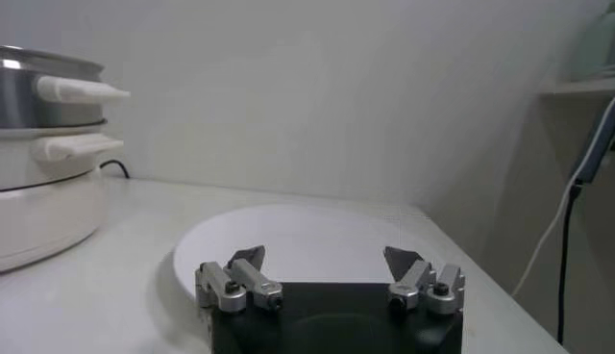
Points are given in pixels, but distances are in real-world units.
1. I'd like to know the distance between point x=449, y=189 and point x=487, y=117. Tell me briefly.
Close to 17.0 centimetres.
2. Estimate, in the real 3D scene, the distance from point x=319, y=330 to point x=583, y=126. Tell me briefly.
They're about 80.1 centimetres apart.
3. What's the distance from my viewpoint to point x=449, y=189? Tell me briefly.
Point x=449, y=189 sits about 70.5 centimetres away.
